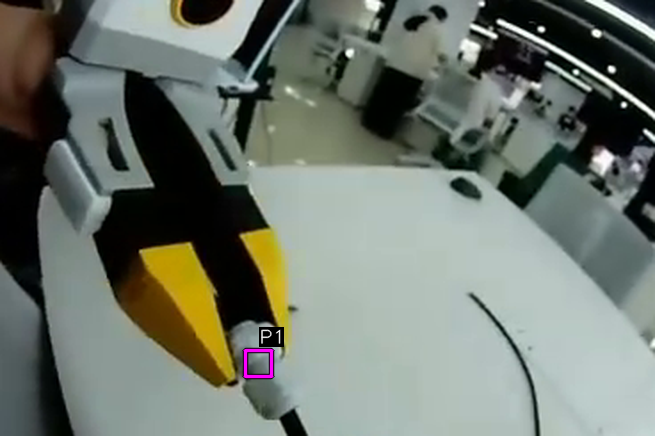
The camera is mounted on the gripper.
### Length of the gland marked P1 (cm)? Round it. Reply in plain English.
From one end to the other, the gland marked P1 is roughly 3 cm.

